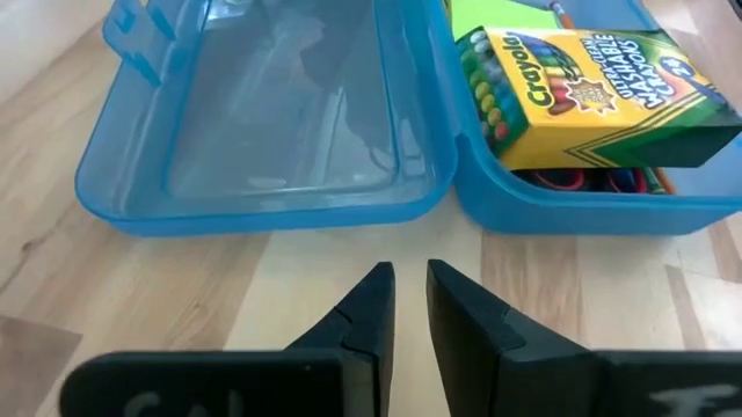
(1) Give the two-axis move, ignoring depth, that centers the gripper on the red-handled scissors at (580,181).
Options: 3.3 inches left and 0.4 inches up | 3.3 inches right and 0.4 inches up
Solution: 3.3 inches right and 0.4 inches up
(2) Question for the scene: gripper goes 6.1 inches ahead in its facing direction — is the red-handled scissors at (580,181) still beyond it?
Options: No | Yes
Solution: No
(3) Relative to the gripper, how far over to the left or right is the crayon box at (586,85)?
Options: 3.0 inches left | 3.0 inches right
Solution: 3.0 inches right
